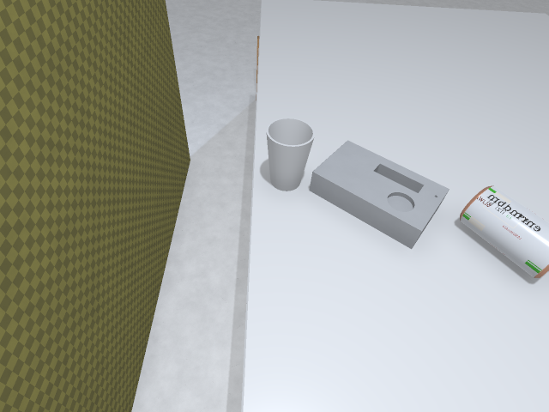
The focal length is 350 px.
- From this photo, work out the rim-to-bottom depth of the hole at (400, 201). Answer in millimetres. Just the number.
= 7
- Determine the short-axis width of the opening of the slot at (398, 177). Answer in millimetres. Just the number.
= 23
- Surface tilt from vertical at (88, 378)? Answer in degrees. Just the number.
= 0
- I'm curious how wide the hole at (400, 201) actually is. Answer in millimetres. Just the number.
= 38
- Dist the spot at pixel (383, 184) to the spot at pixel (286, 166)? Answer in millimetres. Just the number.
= 145
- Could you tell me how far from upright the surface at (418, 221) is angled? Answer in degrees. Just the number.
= 90
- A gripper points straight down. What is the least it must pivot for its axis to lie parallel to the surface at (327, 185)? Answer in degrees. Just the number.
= 1
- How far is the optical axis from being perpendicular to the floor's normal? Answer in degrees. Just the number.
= 47
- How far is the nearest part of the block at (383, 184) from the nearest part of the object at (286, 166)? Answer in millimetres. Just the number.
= 14
